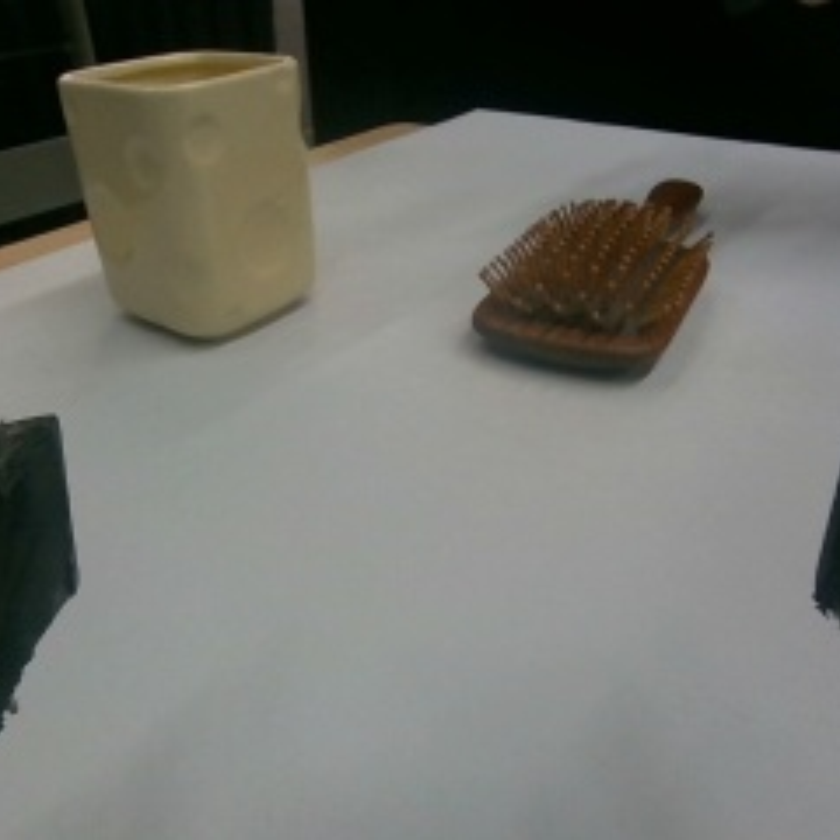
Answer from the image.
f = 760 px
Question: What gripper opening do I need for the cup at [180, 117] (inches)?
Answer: 3.8 in

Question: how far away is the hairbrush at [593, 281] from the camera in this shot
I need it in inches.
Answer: 12.4 in

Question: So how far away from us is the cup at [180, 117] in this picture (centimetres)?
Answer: 28.7 cm

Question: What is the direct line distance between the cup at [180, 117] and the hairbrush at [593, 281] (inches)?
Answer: 6.9 in

